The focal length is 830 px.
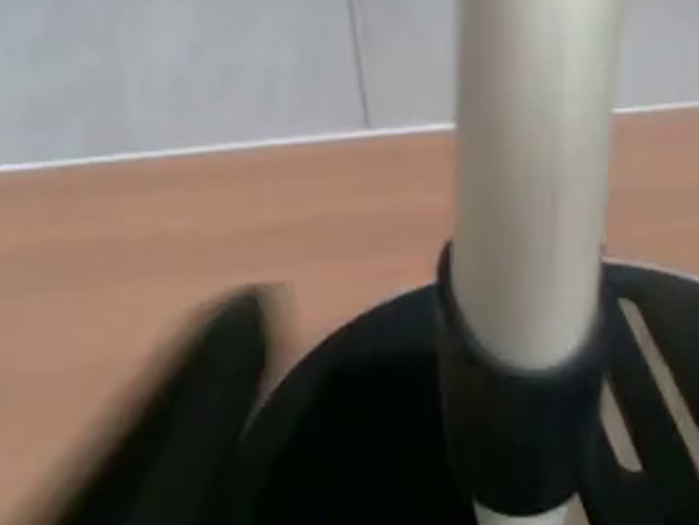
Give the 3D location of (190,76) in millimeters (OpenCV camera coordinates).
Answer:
(-113, -136, 654)

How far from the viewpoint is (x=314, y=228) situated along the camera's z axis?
565 millimetres

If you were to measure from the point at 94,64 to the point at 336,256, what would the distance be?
247mm

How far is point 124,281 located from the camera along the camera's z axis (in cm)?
53.8

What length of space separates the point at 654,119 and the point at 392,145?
21.7cm

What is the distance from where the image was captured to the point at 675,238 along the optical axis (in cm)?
53.0

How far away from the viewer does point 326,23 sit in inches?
24.67

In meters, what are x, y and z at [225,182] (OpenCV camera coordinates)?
(-0.083, -0.055, 0.617)

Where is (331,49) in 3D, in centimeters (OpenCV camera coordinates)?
(-0.9, -15.7, 64.0)

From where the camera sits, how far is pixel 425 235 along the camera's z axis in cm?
54.8

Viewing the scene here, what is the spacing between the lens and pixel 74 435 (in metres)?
0.44

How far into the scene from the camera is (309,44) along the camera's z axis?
2.089ft

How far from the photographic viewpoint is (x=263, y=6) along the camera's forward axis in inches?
24.37

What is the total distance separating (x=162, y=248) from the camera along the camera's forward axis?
563 millimetres
